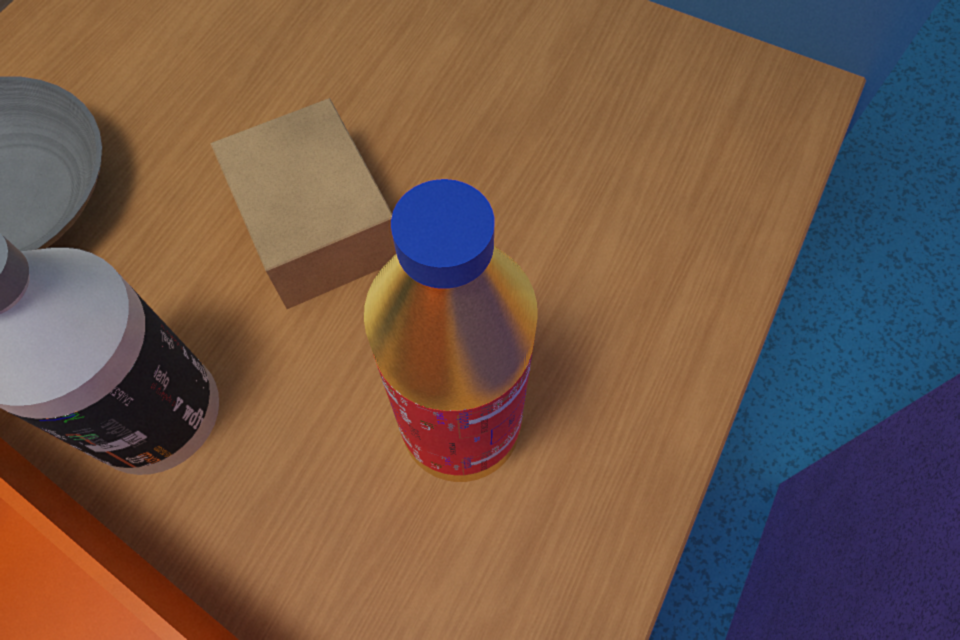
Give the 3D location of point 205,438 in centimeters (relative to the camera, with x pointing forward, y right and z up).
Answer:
(38.7, -14.3, -6.2)

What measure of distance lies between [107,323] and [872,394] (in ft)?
4.106

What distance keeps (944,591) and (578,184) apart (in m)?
0.444

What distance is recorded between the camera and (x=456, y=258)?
209 millimetres

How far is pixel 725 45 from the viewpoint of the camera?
50.3 cm

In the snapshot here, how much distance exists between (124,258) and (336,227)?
141 millimetres

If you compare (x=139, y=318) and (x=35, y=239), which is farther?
(x=35, y=239)

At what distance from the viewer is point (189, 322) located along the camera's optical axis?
41.7 cm

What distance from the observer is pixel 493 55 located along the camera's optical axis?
500 millimetres

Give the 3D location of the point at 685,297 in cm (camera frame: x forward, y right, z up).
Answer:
(42.3, 11.7, 1.3)

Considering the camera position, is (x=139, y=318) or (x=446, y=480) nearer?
(x=139, y=318)

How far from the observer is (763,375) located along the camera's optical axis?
125.6cm

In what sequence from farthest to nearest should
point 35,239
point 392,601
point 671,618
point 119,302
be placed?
point 671,618
point 35,239
point 392,601
point 119,302

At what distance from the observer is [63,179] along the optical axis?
0.454 metres

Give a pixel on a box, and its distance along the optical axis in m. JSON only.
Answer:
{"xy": [307, 202], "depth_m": 0.396}

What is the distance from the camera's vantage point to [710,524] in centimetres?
115.2

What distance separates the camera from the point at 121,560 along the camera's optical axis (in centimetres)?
32.4

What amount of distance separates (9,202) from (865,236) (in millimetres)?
1361
